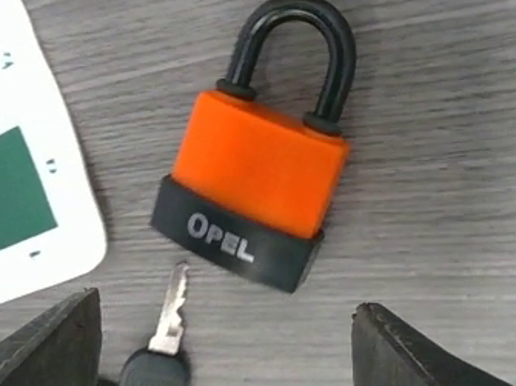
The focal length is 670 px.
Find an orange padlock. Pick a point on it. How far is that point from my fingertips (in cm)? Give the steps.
Where the fingertips would meet: at (219, 316), depth ≈ 14.9 cm
Orange padlock: at (254, 177), depth ≈ 17.0 cm
Forward = object depth - fingertip depth = 17.0 - 14.9 = 2.1 cm
Right of the fingertips ≈ 0.9 cm
Down from the fingertips ≈ -3.3 cm
Straight-line distance = √(forward² + right² + down²) = √(2.1² + 0.9² + (-3.3)²) = 4.0 cm
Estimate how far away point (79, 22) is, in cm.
20.4
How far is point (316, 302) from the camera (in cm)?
19.8
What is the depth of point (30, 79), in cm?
21.7
